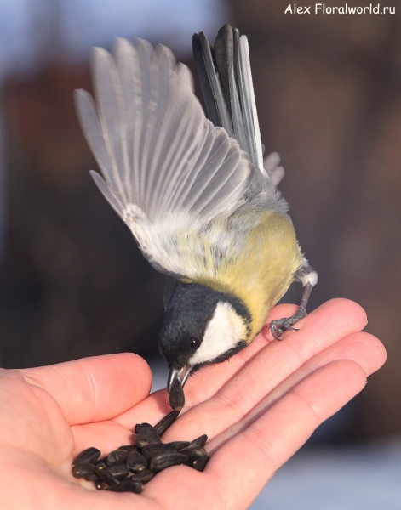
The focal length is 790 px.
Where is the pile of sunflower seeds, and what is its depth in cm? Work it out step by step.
Position in the image: (139, 458)
Edge pixels: (74, 475), (207, 439)
Span in pixels = √((207 - 74)² + (475 - 439)²) = 138 px
Real span ≈ 4.0 cm
Depth = focal length × real span / span in pixels = 790 × 4.0 / 138 = 22.9 cm
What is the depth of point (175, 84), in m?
0.245
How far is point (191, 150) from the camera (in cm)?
25.5
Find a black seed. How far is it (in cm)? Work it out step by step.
Position in the image: (167, 461)
Edge pixels: (149, 466), (186, 456)
Span in pixels = √((186 - 149)² + (466 - 456)²) = 38 px
Real span ≈ 1.1 cm
Depth = focal length × real span / span in pixels = 790 × 1.1 / 38 = 22.9 cm
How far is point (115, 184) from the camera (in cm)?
24.9
